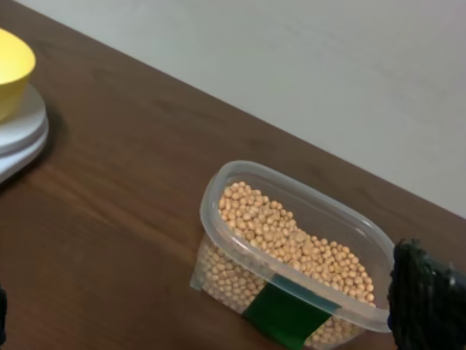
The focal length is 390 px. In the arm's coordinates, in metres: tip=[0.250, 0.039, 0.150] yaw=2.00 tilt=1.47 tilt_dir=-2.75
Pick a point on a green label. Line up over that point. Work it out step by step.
Green label: pixel (287, 313)
Where the gripper would land: below the picture
Offset right in the picture ≈ 0.115 m
Offset up in the picture ≈ 0.108 m
Picture right, in the arm's axes = (cos(yaw), sin(yaw)) = (cos(2.00), sin(2.00)) = (-0.416, 0.909)
Picture up, in the arm's axes = (-sin(yaw), cos(yaw)) = (-0.909, -0.416)
Move = offset right * picture right + offset up * picture up = 0.115 * (-0.416, 0.909) + 0.108 * (-0.909, -0.416) = (-0.146, 0.060) m
New position = tip + move = (0.250, 0.039) + (-0.146, 0.060) = (0.104, 0.099) m
Distance to move = sqrt((-0.146)^2 + 0.060^2) = 0.158 m
Lined up before the move (within 0.02 m)? 0.158 >= 0.02, so no
